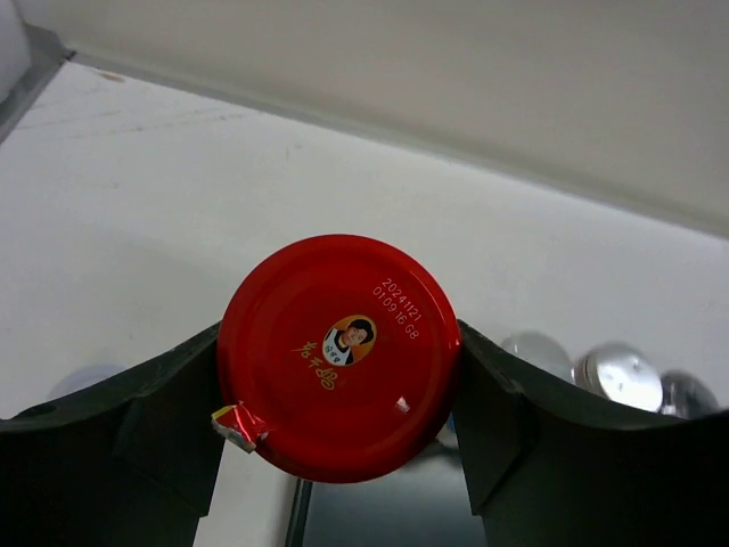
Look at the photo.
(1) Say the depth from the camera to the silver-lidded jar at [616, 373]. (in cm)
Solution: ~32.7 cm
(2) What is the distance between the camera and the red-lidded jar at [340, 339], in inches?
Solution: ~4.6 in
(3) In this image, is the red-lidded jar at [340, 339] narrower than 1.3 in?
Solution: No
